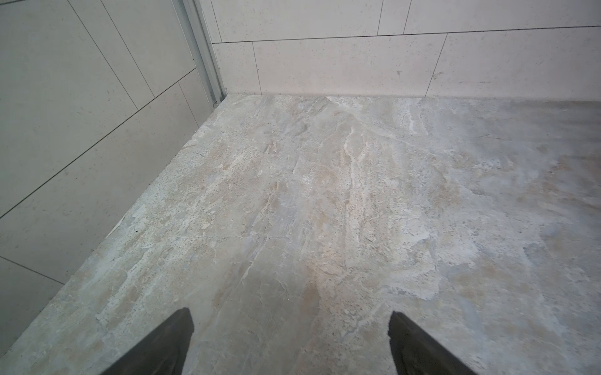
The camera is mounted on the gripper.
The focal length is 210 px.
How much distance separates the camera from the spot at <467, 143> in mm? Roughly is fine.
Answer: roughly 260 mm
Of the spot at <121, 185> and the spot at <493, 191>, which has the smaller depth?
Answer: the spot at <493, 191>
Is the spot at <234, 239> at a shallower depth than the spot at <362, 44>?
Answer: yes
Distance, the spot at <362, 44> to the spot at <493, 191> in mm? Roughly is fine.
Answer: roughly 278 mm
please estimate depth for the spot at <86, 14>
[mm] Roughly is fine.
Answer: roughly 239 mm
